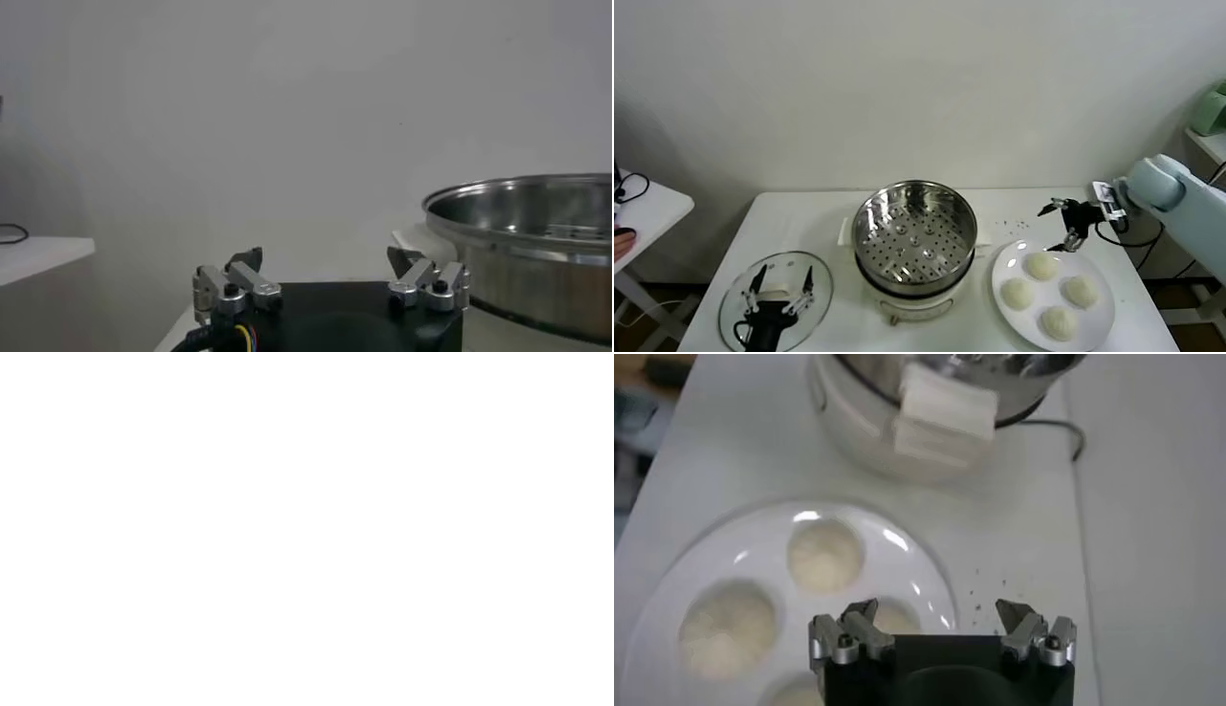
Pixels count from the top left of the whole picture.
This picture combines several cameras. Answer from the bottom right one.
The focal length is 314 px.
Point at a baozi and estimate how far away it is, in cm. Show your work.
Position in the image: (824, 556)
Opposite edges: (792, 576), (856, 538)
Span in the image = sqrt((856 - 792)^2 + (576 - 538)^2) = 74 px
Actual span ≈ 8.3 cm
Depth = focal length * actual span / span in the image = 314 * 8.3 / 74 = 35.2 cm
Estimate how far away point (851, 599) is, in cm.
36.3
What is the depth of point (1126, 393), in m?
0.519
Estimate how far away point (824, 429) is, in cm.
40.5
